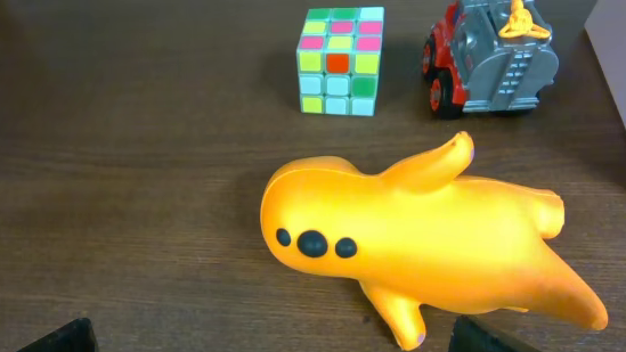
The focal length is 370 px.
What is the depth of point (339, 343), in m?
0.193
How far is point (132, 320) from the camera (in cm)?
21.6
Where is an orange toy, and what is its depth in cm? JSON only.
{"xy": [427, 246], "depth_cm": 16.1}
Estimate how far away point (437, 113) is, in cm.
26.8
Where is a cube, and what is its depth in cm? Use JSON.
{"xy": [342, 60], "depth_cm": 25.1}
